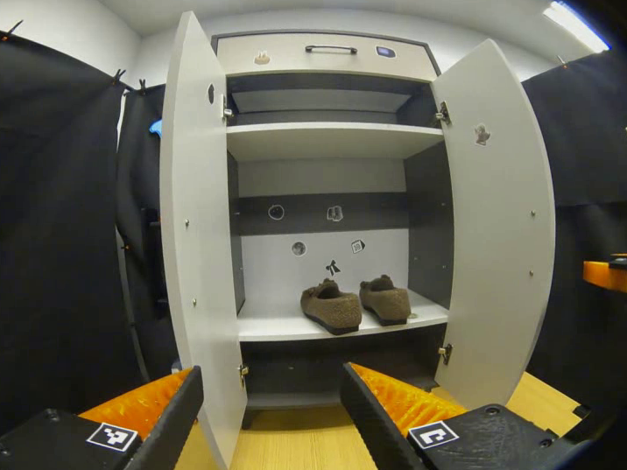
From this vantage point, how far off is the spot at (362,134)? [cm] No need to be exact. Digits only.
56
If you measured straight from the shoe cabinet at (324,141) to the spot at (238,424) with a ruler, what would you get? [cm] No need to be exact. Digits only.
71
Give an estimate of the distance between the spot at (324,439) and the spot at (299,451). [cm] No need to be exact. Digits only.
7
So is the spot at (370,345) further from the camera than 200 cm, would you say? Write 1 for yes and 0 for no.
0
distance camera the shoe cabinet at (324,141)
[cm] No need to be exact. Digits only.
62
